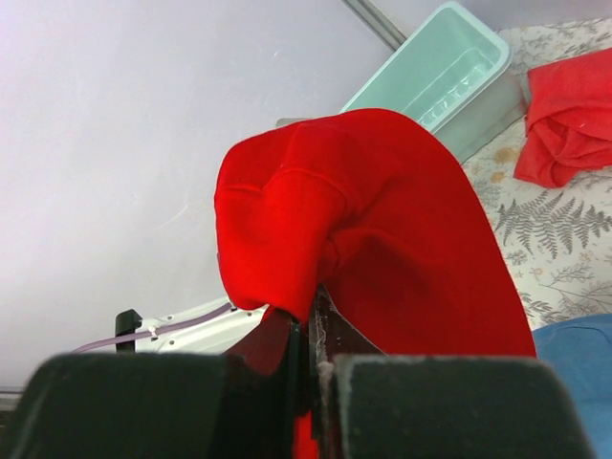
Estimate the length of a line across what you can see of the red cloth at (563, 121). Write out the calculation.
Actual size ≈ 18.9 cm
Edge pixels: (563, 60), (563, 185)
Size in pixels = 185 - 60 = 125 px
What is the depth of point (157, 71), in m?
0.67
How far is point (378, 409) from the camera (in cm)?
3.1
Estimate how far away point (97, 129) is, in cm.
65.8
